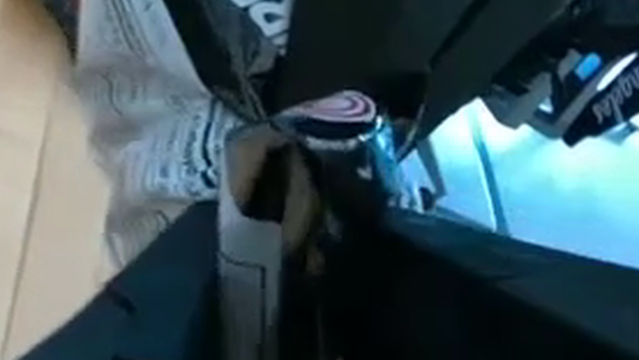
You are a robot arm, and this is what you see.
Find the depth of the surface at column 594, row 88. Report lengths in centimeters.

Depth: 220.7 centimeters.

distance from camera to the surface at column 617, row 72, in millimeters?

The camera is 2166 millimeters from the surface at column 617, row 72.

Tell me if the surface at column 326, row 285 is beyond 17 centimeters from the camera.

no

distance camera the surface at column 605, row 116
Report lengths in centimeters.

It's roughly 227.2 centimeters from the lens.

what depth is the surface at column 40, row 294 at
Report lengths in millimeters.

Maybe 381 millimeters.

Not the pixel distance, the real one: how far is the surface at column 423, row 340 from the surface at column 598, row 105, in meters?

About 2.313 meters apart.

